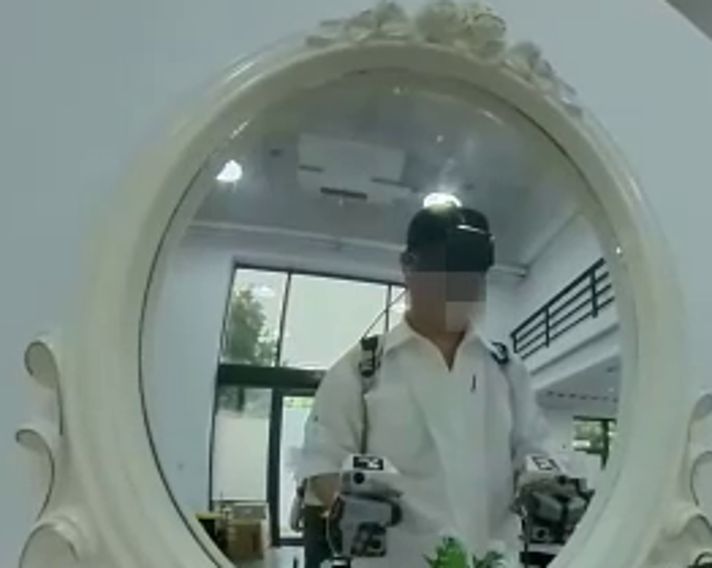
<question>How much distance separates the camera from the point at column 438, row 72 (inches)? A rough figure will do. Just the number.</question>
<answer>20</answer>
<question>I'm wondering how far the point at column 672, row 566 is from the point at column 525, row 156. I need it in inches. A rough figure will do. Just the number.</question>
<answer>19</answer>
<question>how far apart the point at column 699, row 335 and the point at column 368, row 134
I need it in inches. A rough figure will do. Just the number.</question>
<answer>18</answer>
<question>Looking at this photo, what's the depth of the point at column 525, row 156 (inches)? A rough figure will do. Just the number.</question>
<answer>19</answer>
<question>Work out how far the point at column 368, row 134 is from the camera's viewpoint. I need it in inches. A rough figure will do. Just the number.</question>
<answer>19</answer>
